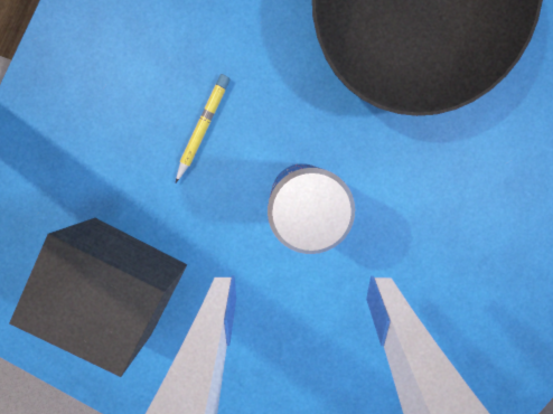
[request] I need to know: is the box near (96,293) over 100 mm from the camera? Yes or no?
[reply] Yes
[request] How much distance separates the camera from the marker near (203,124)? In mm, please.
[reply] 343 mm
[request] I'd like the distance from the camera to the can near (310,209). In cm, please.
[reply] 24.4 cm
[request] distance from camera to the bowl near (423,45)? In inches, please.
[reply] 13.2 in
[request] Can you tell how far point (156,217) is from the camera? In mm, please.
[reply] 371 mm
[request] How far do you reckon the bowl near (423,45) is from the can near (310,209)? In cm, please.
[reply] 22.7 cm
